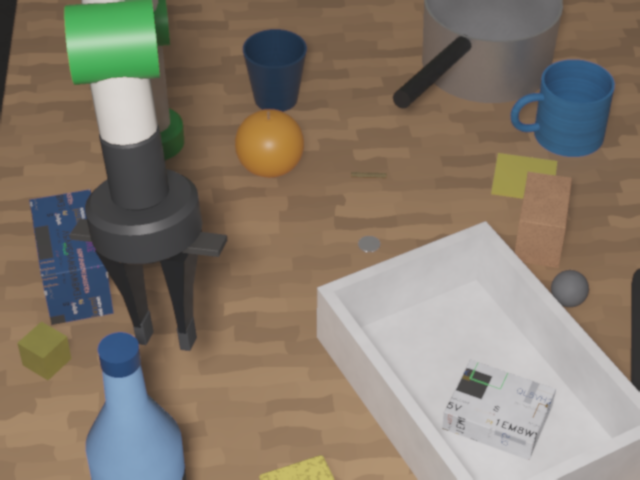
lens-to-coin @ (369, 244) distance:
1.48 m.
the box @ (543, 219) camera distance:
1.42 m.
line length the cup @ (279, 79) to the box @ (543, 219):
0.37 m.
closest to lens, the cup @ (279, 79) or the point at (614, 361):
The point at (614, 361).
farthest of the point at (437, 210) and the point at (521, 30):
The point at (521, 30).
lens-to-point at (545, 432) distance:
1.30 m.
